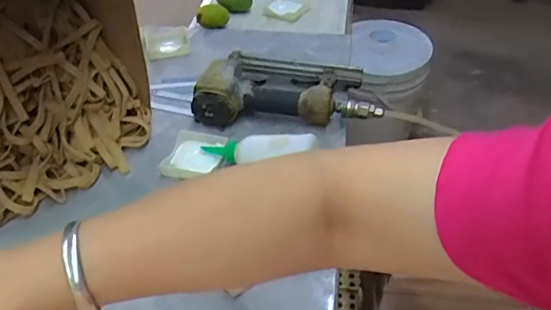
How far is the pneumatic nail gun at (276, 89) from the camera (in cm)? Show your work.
Endpoints: (191, 111), (383, 109)
Physical span ≈ 29.2 cm
Span in pixels = sqrt((383 - 191)^2 + (111 - 109)^2) = 192 px
Focal length ≈ 500 px
Depth = focal length * physical span / span in pixels = 500 * 29.2 / 192 = 76.0 cm
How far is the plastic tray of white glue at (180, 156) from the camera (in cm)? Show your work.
Endpoints: (162, 160), (223, 160)
Physical span ≈ 8.3 cm
Span in pixels = 223 - 162 = 61 px
Depth = focal length * physical span / span in pixels = 500 * 8.3 / 61 = 68.0 cm
